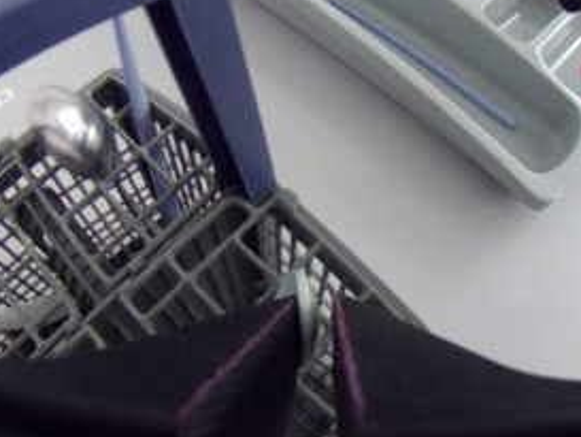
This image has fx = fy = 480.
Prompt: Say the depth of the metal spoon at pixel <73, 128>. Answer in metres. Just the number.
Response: 0.133

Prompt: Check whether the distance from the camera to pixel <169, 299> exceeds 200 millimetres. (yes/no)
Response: no

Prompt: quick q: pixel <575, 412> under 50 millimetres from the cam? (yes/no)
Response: yes

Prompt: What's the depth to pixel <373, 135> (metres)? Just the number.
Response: 0.299

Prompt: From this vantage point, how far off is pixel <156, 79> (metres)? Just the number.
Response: 0.323

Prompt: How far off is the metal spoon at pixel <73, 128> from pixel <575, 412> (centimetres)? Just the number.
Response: 14.0

